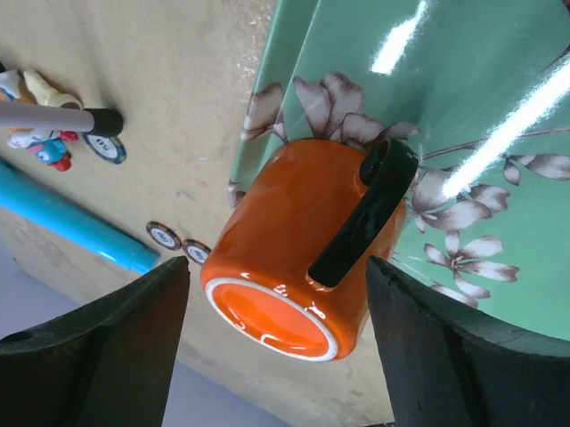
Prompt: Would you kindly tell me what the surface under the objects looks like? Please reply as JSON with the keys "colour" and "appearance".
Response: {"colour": "beige", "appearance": "flat and plain"}

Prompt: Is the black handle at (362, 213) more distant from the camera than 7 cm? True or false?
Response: True.

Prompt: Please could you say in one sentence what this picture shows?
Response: It shows a close-up view from a gripper of an orange mug lying on its side by a floral green tray, with several small colourful items nearby.

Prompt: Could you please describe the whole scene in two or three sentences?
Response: An orange mug with a black handle lies on its side, partly over a shiny green tray decorated with flowers. Two dark gripper fingers reach in from the bottom of the picture. On the left, a bright blue cylindrical object, a pale stick-like object with a dark tip, some small round discs and a few colourful little figures can be seen on a beige surface.

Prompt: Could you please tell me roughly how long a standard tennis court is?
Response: A standard tennis court is about 23.8 metres (78 feet) long.

